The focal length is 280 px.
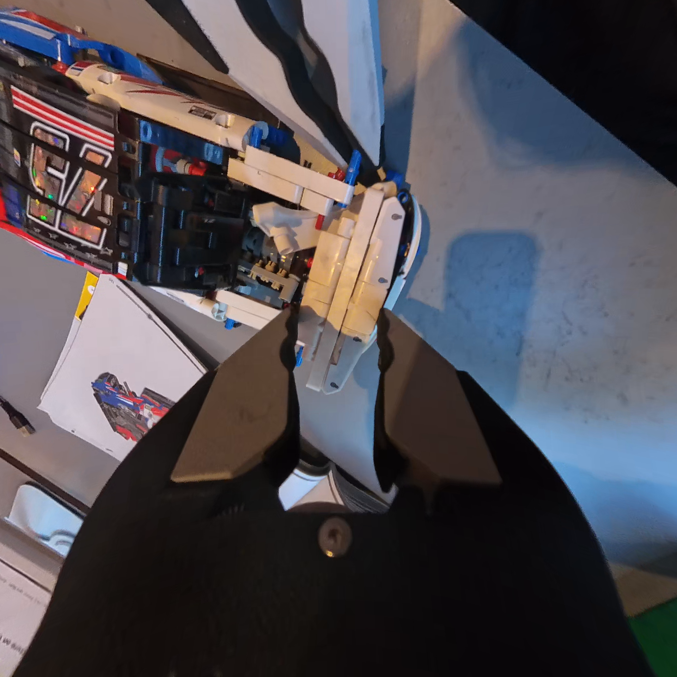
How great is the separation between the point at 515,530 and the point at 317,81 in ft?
0.657

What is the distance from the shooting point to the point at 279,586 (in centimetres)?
4.4

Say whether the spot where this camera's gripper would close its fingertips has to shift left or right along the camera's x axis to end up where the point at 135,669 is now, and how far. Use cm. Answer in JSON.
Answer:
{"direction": "left", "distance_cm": 2.6}

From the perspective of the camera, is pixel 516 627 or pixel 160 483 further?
pixel 160 483

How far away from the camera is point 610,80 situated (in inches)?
5.33

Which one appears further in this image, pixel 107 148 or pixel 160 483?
pixel 107 148

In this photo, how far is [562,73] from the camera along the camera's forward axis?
0.138 meters

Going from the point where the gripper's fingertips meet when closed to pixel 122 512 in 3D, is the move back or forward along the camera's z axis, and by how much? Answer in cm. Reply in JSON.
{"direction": "back", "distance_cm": 9.6}

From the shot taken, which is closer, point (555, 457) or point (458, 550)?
point (458, 550)

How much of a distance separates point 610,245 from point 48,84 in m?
0.281

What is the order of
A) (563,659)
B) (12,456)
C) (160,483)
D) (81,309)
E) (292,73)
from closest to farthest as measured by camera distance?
(563,659)
(160,483)
(292,73)
(81,309)
(12,456)

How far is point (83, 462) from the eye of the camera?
336mm

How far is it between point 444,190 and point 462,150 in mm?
20

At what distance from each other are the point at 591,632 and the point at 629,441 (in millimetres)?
220

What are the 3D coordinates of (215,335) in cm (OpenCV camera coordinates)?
(-10.1, -0.2, 23.4)

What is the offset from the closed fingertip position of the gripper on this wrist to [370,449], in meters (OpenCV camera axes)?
(0.028, 0.109, 0.089)

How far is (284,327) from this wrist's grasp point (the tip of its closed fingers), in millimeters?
44

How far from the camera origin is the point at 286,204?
15.0 centimetres

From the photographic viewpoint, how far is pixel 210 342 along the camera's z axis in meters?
0.237

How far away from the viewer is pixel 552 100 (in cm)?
14.1

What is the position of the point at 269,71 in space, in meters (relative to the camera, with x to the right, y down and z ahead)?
(-0.026, -0.103, 0.109)

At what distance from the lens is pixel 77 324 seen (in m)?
0.259

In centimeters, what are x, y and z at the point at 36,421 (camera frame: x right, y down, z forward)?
(-34.6, 9.5, 32.6)

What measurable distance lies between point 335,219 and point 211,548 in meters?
0.135

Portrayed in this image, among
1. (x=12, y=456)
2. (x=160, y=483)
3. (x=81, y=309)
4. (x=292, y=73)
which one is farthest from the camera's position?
(x=12, y=456)

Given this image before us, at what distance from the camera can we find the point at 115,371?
0.268m

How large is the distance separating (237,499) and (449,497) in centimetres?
4.7
